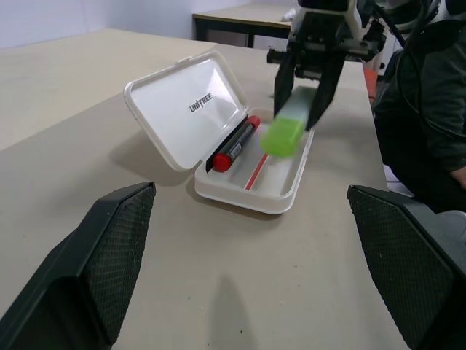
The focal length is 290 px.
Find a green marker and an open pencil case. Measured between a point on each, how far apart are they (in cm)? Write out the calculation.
Green marker: pixel (284, 128), depth ≈ 24.7 cm
Open pencil case: pixel (251, 179), depth ≈ 27.1 cm
Difference in the image plane ≈ 5.1 cm
Depth difference = 27.1 - 24.7 = 2.4 cm
Distance = √(difference in the image plane² + depth difference²) = √(5.1² + 2.4²) = 5.6 cm
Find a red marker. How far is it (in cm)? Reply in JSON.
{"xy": [234, 146], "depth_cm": 28.4}
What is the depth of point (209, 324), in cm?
16.4
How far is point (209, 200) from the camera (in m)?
0.250
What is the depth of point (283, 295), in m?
0.182
